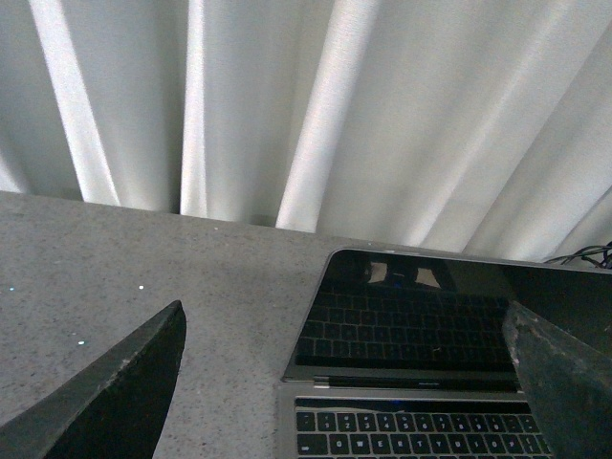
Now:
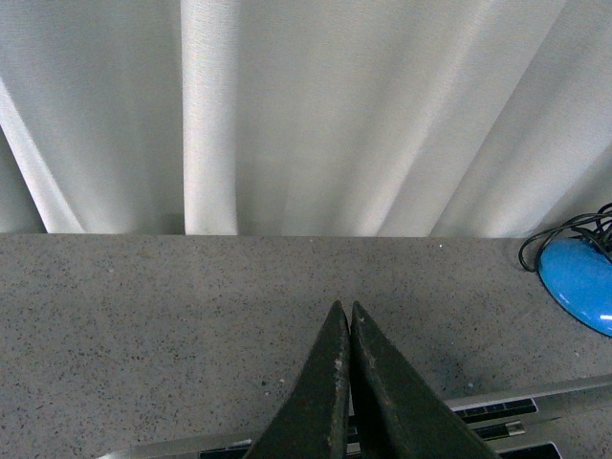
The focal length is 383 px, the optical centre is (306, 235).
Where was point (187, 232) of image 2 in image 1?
[278, 226]
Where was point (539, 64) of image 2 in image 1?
[553, 126]
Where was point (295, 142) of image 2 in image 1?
[368, 166]
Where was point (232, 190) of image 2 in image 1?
[320, 196]
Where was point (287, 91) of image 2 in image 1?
[370, 129]
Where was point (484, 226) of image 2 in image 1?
[508, 249]
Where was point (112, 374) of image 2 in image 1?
[231, 310]
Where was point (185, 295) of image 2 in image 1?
[278, 268]
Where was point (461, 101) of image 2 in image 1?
[493, 147]
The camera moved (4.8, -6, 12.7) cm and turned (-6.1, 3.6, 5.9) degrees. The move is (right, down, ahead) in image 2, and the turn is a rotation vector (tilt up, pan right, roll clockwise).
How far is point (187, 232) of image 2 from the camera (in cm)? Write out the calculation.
In image 1: (278, 226)
Lens distortion: small
With the camera's turn undone = (278, 226) rotated by (6.1, -3.6, -5.9) degrees = (250, 189)
Shift in x = 250 − 187 = 63 px
Pixels from centre = 250 − 306 = -56 px
Depth = (focal length × move right − pixels from centre × move ahead) / shift = (383 × 4.8 − (-56) × 12.7) / 63 = (1838.4 − (-711.2)) / 63 = 2549.6 / 63 = 40.5 cm
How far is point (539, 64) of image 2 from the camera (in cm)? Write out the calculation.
In image 1: (553, 126)
Lens distortion: small
With the camera's turn undone = (553, 126) rotated by (6.1, -3.6, -5.9) degrees = (515, 61)
Shift in x = 515 − 539 = -24 px
Pixels from centre = 515 − 306 = 209 px
Depth = (focal length × move right − pixels from centre × move ahead) / shift = (383 × 4.8 − 209 × 12.7) / (-24) = (1838.4 − 2654.3) / (-24) = -815.9 / (-24) = 34.0 cm
